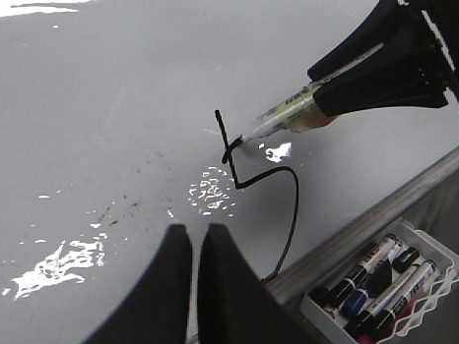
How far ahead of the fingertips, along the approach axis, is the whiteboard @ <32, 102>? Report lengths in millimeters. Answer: 164 millimeters.
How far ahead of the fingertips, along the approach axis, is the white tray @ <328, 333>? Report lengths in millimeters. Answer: 294 millimeters.
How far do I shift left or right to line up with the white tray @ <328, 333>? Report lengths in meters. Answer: 0.137 meters to the right.
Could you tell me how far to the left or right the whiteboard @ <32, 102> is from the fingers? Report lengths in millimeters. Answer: 91 millimeters to the left.
